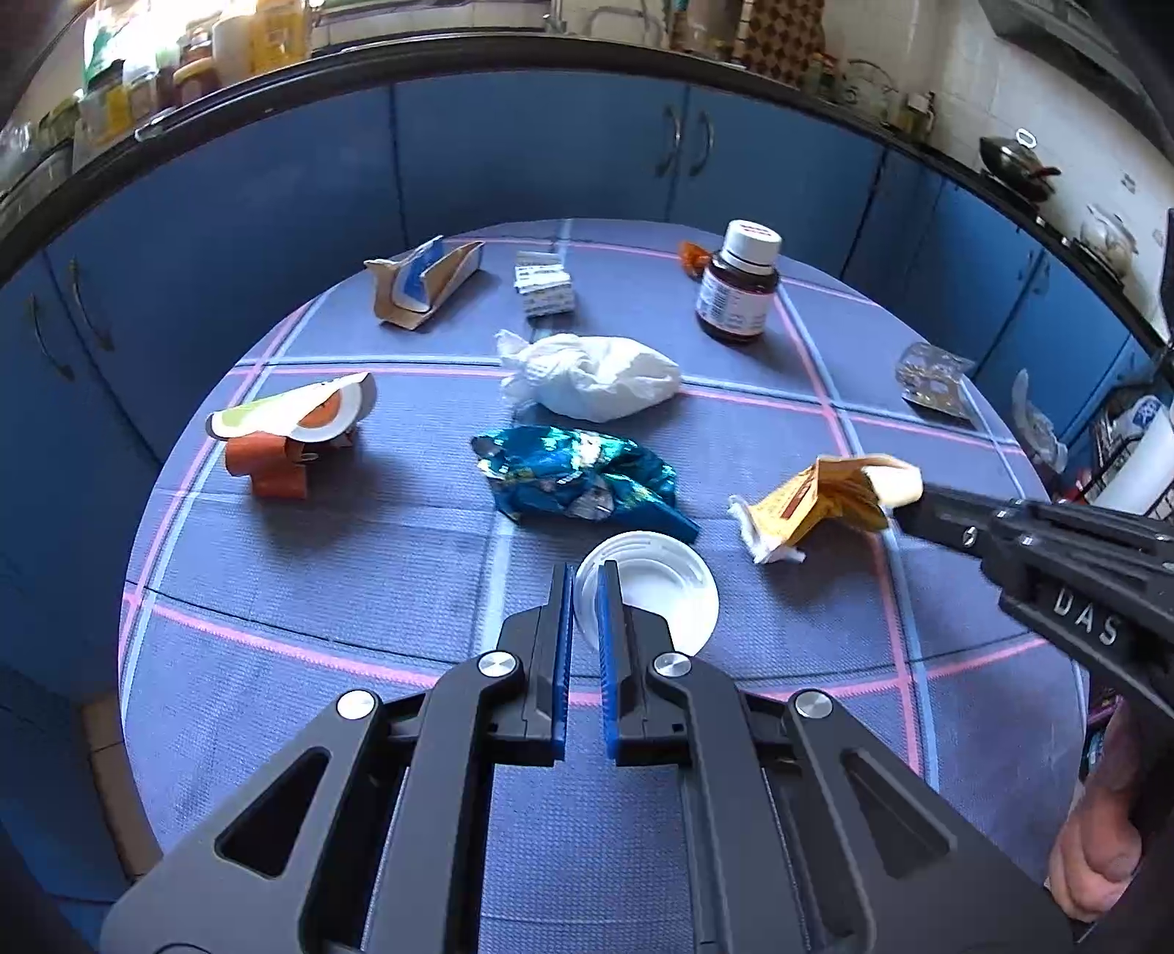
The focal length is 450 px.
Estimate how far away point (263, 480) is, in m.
0.159
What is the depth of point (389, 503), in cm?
17.1
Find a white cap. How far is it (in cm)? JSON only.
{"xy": [752, 243], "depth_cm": 21.0}
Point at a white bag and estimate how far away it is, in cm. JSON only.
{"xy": [588, 379], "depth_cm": 18.7}
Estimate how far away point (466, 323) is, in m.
0.248
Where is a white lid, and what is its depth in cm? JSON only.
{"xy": [666, 577], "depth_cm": 12.8}
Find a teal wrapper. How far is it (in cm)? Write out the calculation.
Location: (585, 475)
Edge pixels: (581, 518), (592, 432)
Apparent size = √((592 − 581)² + (518 − 432)²) = 87 px
True size ≈ 3.1 cm
Depth = focal length × true size ÷ apparent size = 450 × 3.1 ÷ 87 = 16.0 cm
